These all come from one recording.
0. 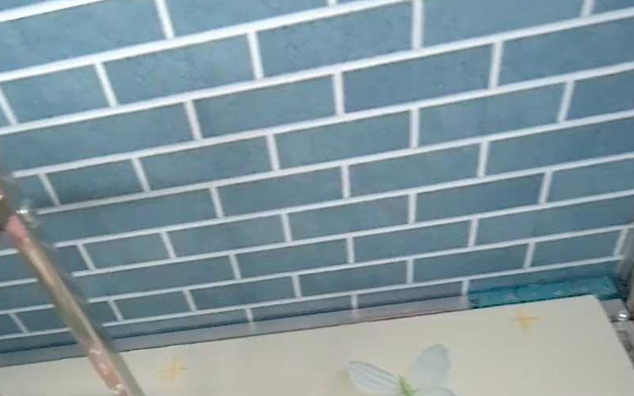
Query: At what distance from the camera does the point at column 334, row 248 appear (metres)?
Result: 0.59 metres
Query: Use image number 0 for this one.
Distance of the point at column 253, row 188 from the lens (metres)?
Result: 0.54 metres
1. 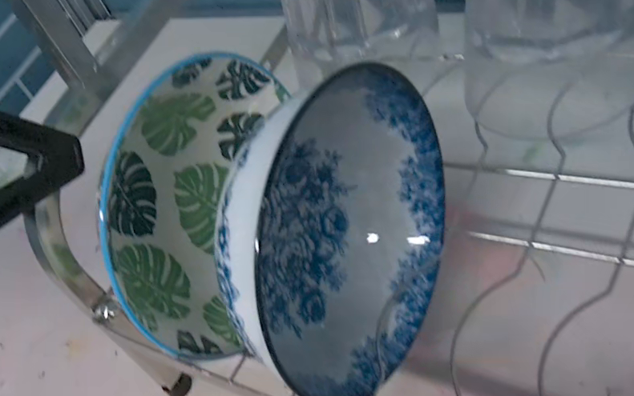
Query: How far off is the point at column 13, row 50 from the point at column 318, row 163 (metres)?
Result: 0.58 metres
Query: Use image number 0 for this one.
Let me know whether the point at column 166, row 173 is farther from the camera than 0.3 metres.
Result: yes
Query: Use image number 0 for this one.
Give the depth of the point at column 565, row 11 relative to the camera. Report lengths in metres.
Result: 0.48 metres
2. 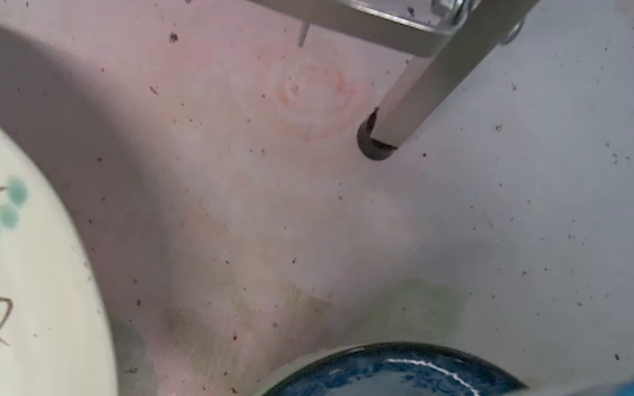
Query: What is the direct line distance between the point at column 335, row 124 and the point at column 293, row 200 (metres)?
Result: 0.03 metres
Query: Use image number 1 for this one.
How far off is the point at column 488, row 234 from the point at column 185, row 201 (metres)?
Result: 0.17 metres
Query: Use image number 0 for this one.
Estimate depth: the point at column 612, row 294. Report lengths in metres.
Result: 0.61 metres
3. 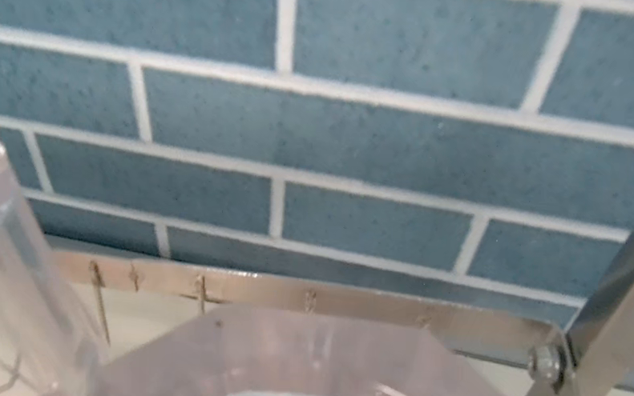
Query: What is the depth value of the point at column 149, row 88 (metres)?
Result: 0.24 metres
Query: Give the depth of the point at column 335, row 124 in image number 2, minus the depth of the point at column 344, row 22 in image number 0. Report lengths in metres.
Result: -0.24 metres
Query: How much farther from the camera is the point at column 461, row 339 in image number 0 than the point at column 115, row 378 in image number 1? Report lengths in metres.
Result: 0.24 metres
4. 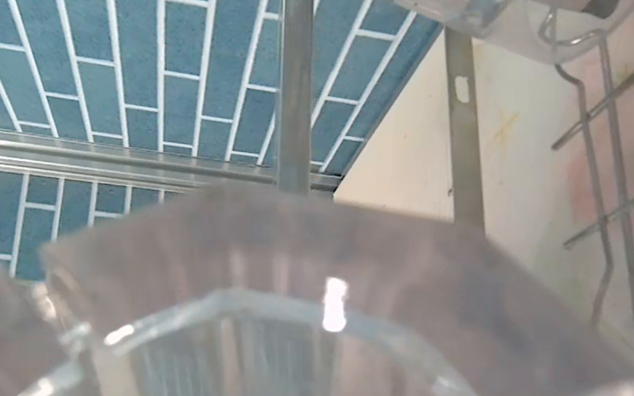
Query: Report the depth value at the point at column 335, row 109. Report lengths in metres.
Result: 0.62 metres
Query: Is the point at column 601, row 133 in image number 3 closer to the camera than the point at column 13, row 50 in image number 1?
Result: yes
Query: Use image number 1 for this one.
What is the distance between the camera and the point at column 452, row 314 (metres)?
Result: 0.29 metres
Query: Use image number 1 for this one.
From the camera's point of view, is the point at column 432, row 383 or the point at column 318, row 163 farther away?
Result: the point at column 432, row 383
